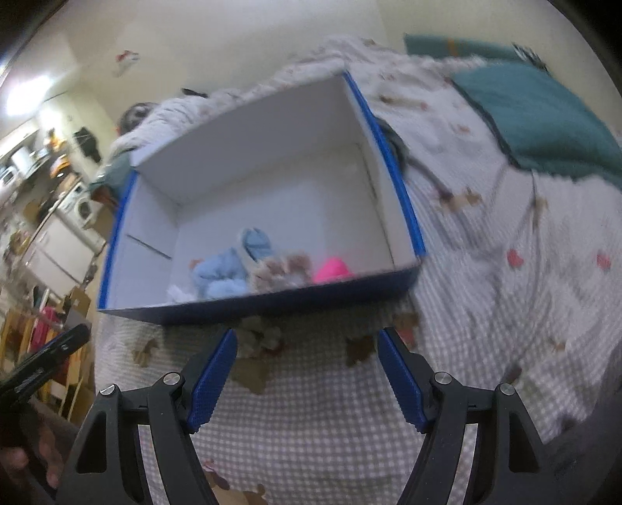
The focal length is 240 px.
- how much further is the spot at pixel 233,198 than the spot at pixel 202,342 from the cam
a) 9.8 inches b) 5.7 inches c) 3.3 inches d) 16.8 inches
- c
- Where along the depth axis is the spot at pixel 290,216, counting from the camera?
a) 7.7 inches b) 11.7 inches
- b
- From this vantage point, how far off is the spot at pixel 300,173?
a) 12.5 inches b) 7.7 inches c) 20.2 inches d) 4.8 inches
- a
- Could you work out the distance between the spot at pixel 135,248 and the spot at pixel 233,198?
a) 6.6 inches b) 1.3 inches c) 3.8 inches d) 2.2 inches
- a
